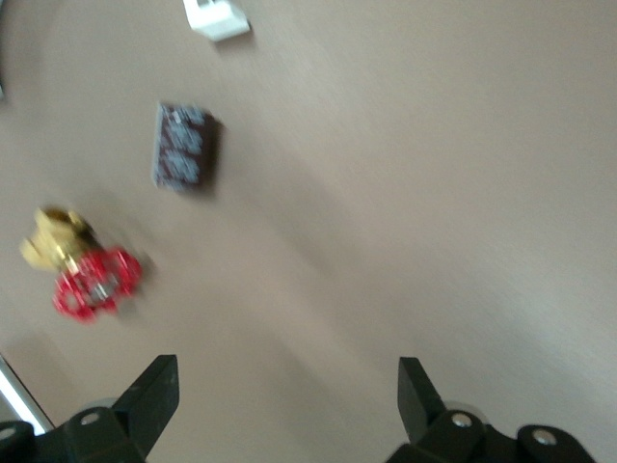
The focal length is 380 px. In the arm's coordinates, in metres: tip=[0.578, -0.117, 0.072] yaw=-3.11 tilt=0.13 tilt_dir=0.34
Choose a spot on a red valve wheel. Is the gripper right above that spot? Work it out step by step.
Red valve wheel: at (108, 275)
Spot straight below the gripper: (310, 315)
Error right in the picture ~ -0.116 m
Error up in the picture ~ 0.034 m
Picture right, in the arm's axes = (cos(yaw), sin(yaw)) = (cos(-3.11), sin(-3.11)) = (-1.000, -0.032)
Picture up, in the arm's axes = (-sin(yaw), cos(yaw)) = (0.032, -1.000)
Move = error right * picture right + error up * picture up = -0.116 * (-1.000, -0.032) + 0.034 * (0.032, -1.000) = (0.117, -0.030) m
Target = tip + move = (0.578, -0.117) + (0.117, -0.030) = (0.695, -0.147) m
Length of the move = sqrt(0.117**2 + (-0.030)**2) = 0.121 m
Lined up (within 0.02 m)? 0.121 >= 0.02, so no
